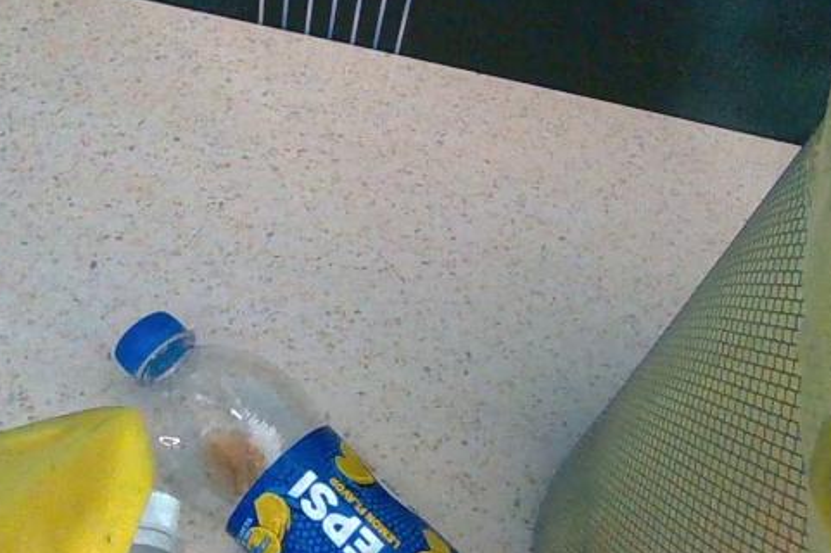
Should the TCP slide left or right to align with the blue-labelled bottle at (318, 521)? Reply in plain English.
From the hand's current position, the blue-labelled bottle at (318, 521) is to the left.
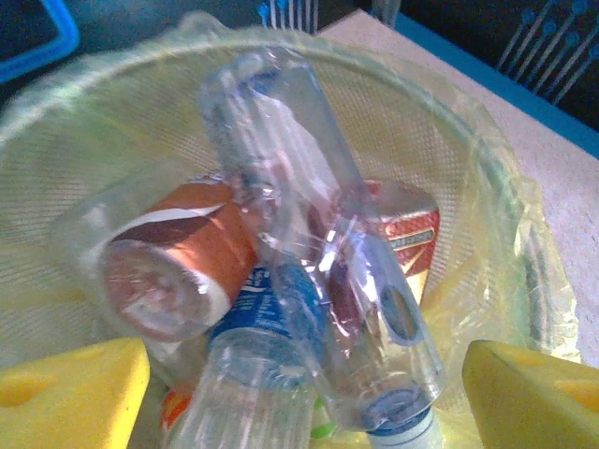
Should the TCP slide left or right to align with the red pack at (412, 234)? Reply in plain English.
From the hand's current position, the red pack at (412, 234) is to the right.
